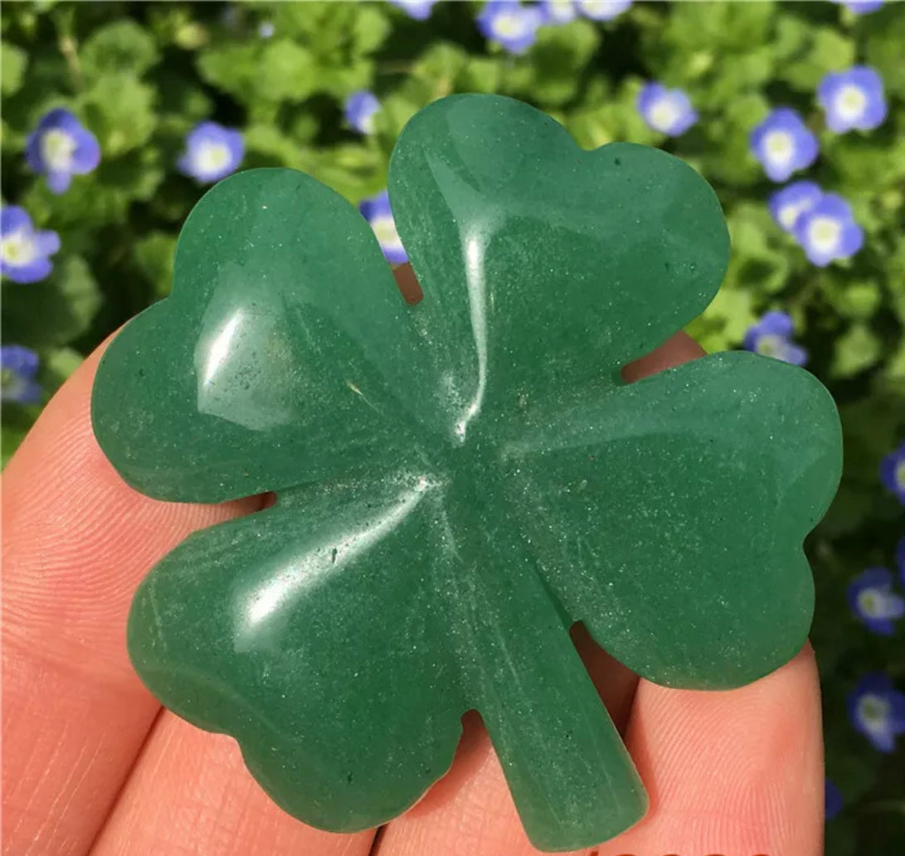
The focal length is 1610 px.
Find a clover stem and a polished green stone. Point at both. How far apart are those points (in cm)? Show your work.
Clover stem: at (551, 721), depth: about 12.1 cm
Polished green stone: at (461, 470), depth: about 12.1 cm
Offset across the image: about 2.0 cm
Depth offset = 12.1 - 12.1 = 0.0 cm
Distance = sqrt(offset across the image^2 + depth offset^2) = sqrt(2.0^2 + 0.0^2) = 2.0 cm
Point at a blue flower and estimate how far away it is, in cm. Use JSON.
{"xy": [61, 149], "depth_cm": 16.7}
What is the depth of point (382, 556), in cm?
12.0
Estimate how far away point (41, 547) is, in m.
0.134
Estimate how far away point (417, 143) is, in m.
0.122
